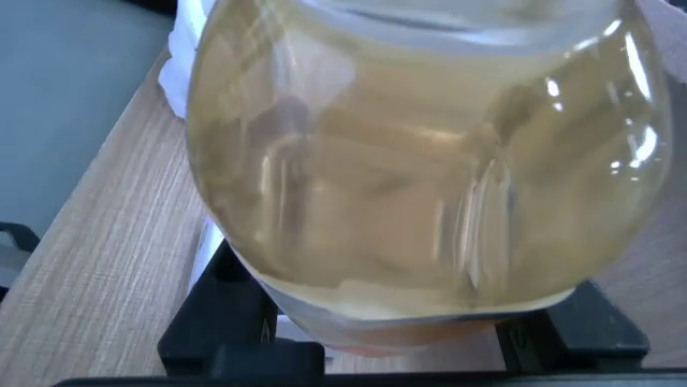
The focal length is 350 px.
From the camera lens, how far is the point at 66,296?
0.251m

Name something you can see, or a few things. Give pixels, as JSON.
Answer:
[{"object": "bottle", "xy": [430, 161]}]

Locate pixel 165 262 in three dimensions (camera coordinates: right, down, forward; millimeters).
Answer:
(-152, 61, 300)

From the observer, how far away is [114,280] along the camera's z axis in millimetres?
273

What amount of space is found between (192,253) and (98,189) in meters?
0.097

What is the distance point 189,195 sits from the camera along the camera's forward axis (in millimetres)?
347

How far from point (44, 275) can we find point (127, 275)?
0.169ft

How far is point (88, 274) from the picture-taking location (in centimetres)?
26.6

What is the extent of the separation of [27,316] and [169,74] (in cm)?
26.7

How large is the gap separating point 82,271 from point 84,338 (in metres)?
0.050

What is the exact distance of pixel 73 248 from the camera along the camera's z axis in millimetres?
271

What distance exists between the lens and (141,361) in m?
0.251

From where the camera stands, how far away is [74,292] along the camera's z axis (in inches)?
10.02

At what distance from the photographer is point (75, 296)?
0.833 feet

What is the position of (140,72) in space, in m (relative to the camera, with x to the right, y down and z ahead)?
(-0.773, -0.455, 1.334)
